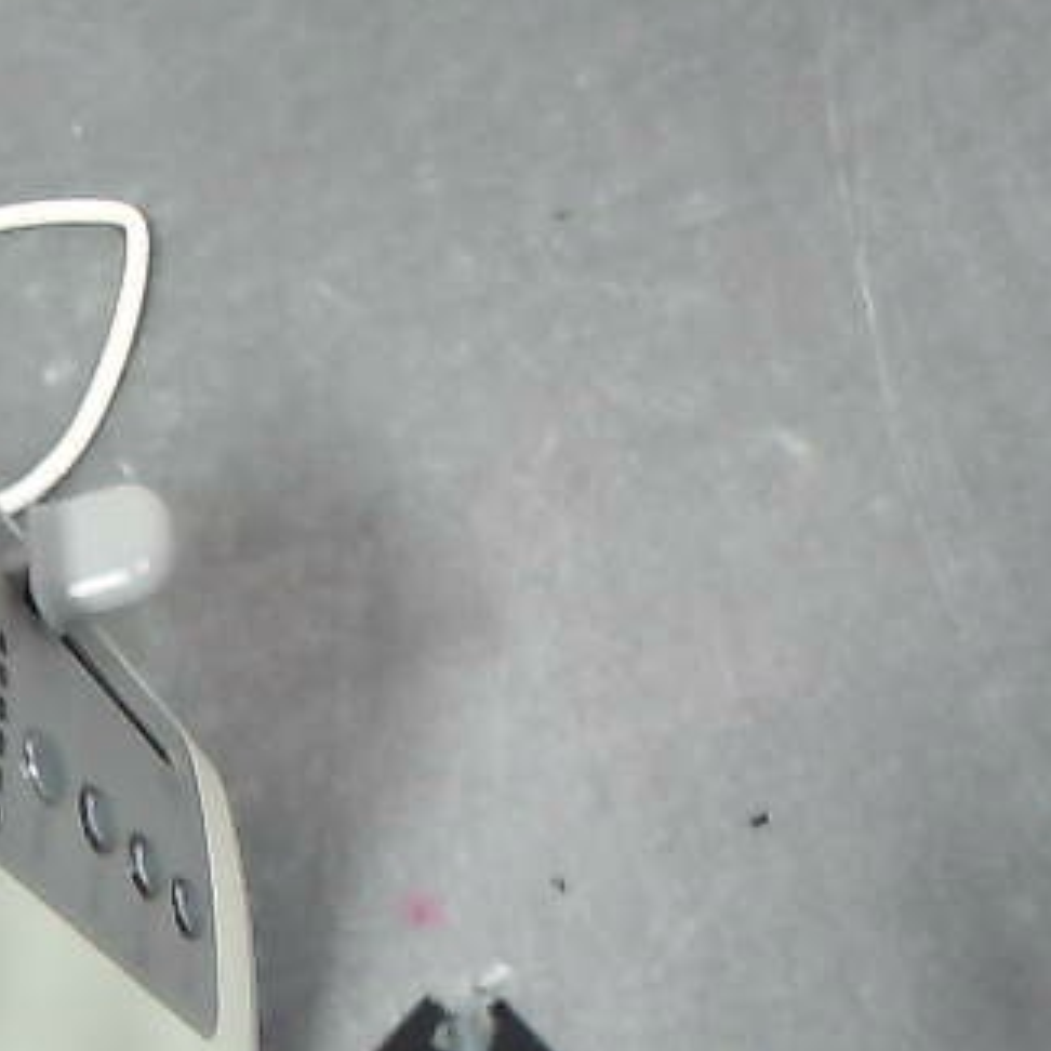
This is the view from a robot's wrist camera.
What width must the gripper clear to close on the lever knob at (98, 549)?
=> 2.8 centimeters
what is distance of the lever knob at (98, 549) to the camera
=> 27.9 centimeters
